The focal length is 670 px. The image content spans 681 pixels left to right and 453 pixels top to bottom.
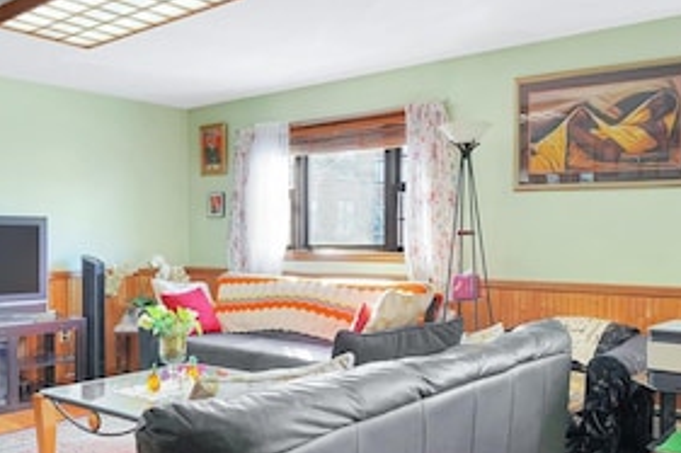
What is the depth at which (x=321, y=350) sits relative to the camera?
429 centimetres

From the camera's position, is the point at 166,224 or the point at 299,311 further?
the point at 166,224

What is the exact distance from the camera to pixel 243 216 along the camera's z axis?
18.9 feet

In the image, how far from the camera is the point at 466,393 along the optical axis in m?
1.97

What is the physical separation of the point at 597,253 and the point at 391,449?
8.59 ft

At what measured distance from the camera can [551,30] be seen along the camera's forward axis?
3.91 metres

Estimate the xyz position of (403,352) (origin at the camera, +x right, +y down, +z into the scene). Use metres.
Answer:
(0.23, 0.44, 2.35)

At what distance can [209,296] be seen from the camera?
18.0ft

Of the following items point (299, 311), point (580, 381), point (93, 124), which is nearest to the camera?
point (580, 381)

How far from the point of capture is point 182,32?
4062mm

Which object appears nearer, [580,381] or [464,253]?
[580,381]

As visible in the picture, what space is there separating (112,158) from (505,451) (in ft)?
15.1

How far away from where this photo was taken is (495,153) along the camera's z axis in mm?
4323

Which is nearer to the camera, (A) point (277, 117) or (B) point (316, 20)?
(B) point (316, 20)

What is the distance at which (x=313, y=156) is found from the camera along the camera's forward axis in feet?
18.2

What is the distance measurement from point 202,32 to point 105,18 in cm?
60

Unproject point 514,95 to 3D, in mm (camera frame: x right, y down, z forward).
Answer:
(1121, -827, 4219)

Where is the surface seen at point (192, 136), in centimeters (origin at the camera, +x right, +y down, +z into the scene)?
(-135, -83, 643)

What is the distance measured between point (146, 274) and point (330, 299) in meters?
2.06

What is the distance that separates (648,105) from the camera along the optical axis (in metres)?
3.66

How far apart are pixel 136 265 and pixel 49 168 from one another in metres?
1.10

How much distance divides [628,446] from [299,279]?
262 centimetres

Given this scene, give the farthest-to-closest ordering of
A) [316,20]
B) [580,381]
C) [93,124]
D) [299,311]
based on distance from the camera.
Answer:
[93,124], [299,311], [316,20], [580,381]
